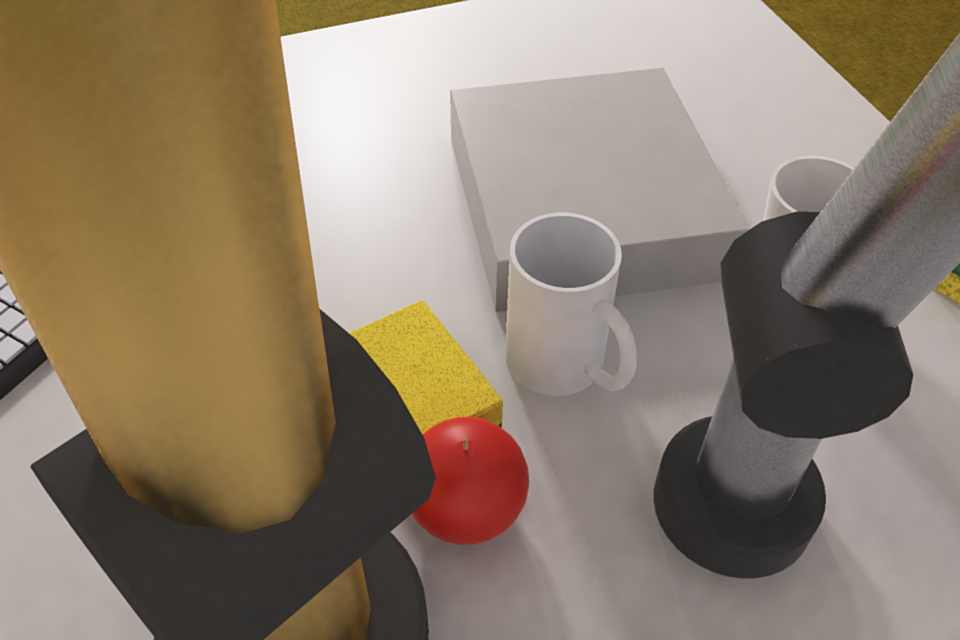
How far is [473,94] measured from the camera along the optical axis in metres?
0.76

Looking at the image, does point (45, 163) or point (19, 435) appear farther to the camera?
point (19, 435)

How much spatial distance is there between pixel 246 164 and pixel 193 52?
3.6 cm

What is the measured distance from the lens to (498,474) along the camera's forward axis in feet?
1.70

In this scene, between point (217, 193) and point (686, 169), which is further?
point (686, 169)

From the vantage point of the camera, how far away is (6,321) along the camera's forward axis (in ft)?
2.12

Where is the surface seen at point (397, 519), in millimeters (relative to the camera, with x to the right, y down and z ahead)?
(-35, 84, 391)

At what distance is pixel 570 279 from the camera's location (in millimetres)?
636

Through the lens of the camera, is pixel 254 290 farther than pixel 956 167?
No

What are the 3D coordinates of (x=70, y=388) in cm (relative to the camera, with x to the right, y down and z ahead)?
(-12.1, 2.0, 27.4)

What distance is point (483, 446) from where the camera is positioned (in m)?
0.52

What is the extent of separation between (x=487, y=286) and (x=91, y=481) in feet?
1.33

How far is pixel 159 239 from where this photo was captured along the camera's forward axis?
0.21m

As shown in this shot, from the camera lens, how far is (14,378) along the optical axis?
62.5 centimetres

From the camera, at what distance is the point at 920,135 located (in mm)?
344

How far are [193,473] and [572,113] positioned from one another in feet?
1.73

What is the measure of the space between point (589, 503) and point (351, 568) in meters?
0.20
